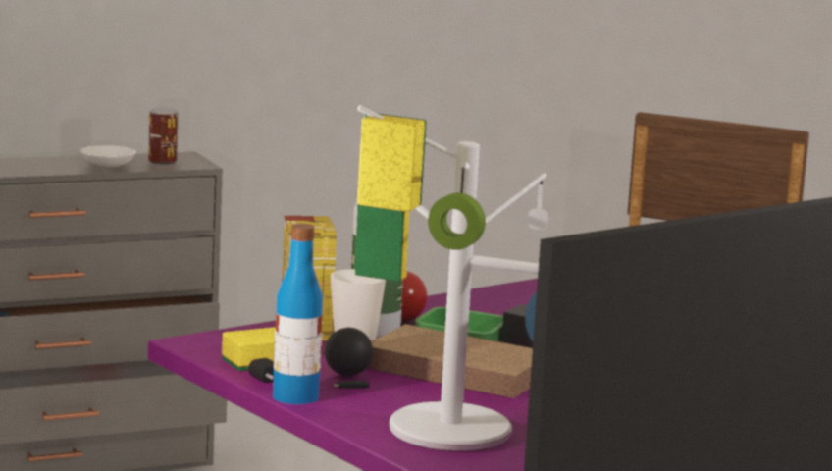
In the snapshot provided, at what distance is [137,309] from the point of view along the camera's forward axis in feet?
14.585

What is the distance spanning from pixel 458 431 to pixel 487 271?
124.12 inches

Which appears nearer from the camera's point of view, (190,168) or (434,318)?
(434,318)

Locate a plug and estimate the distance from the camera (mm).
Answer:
[262,369], 2630 mm

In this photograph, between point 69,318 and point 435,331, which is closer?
point 435,331

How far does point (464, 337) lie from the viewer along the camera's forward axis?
245.0 centimetres

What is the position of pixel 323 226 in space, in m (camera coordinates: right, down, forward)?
(-0.133, -0.013, 2.833)

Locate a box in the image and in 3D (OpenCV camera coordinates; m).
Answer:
[427,355], at (0.015, 0.164, 2.687)

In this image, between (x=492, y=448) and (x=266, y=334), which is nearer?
(x=492, y=448)

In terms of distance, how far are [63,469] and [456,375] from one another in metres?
2.270

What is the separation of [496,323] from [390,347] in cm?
24.9

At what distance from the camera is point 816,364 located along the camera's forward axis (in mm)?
2413

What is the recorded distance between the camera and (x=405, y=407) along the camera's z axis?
2.527 m

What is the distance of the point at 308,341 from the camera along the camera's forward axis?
2.543 meters

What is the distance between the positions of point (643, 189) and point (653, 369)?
2.632 m

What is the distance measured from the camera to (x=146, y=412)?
14.560 feet

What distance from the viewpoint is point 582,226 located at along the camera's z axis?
5.693 m

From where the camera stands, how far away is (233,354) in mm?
2692

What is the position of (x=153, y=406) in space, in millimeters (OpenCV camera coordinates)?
(-590, 385, 4441)
